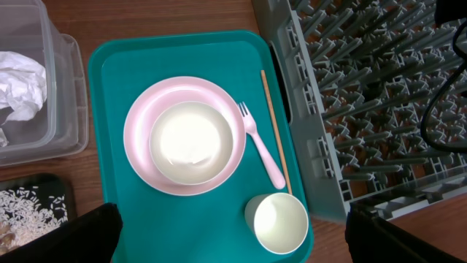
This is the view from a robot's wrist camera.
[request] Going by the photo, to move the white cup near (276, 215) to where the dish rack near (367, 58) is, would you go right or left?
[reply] Right.
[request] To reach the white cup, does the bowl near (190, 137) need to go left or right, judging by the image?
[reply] Right.
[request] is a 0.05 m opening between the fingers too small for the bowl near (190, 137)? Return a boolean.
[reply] True
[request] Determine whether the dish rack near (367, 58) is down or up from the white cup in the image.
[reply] Up.
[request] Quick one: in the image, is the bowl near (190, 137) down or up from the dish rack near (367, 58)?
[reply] Down.
